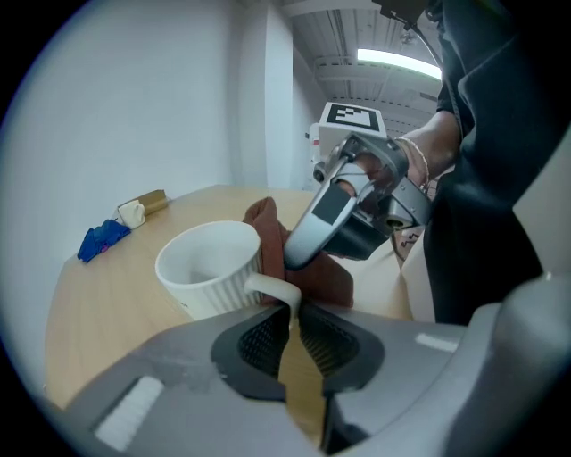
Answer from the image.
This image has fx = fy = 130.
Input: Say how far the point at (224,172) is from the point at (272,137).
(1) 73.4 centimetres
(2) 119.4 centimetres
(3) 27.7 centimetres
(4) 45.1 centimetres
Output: 4
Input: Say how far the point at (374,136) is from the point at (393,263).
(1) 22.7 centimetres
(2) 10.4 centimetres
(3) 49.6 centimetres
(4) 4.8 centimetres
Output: 1
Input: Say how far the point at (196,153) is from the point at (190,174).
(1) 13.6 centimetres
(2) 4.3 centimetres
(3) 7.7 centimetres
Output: 1
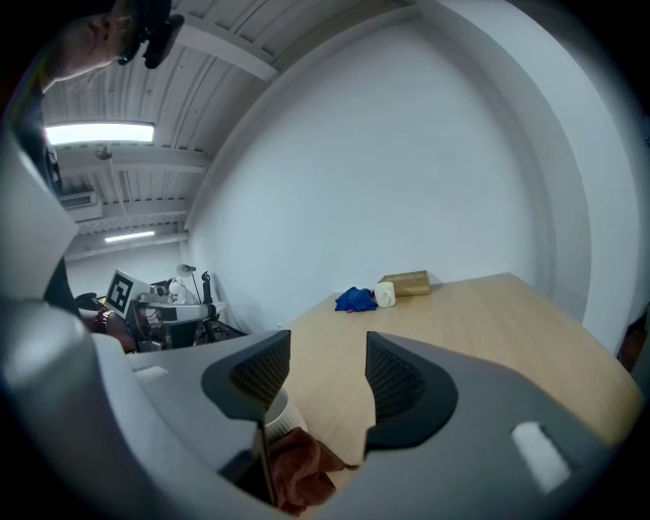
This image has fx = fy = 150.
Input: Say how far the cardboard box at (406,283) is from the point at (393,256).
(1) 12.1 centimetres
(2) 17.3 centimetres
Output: 2
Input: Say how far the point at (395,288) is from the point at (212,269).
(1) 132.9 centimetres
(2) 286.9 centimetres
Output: 2
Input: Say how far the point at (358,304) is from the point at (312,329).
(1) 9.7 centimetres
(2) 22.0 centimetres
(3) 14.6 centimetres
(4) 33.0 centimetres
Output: 2
